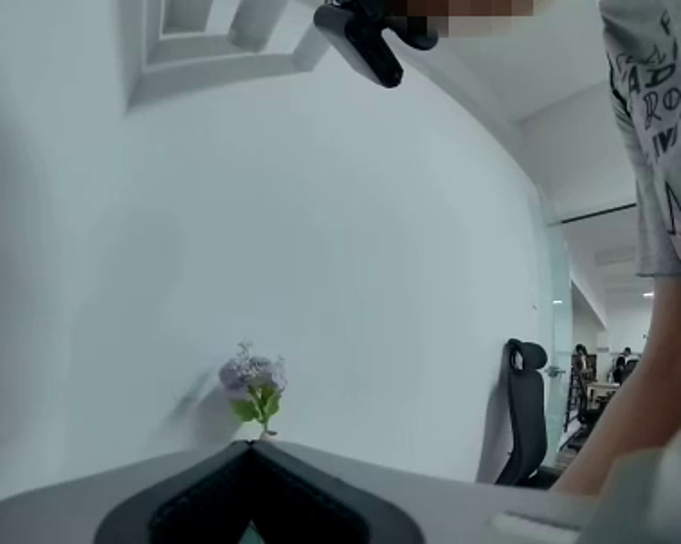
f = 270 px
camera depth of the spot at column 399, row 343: 900 millimetres.
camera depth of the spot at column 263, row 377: 485 millimetres.
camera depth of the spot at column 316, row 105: 890 millimetres.
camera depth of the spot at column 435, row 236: 1122 millimetres.
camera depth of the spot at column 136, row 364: 443 millimetres.
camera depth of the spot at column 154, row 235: 517 millimetres.
